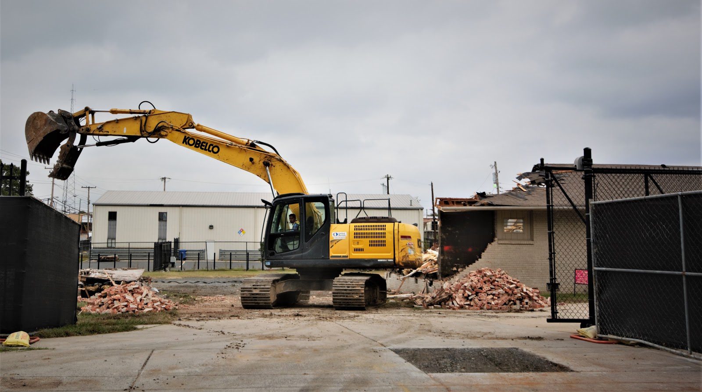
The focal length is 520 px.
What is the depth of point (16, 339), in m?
6.69
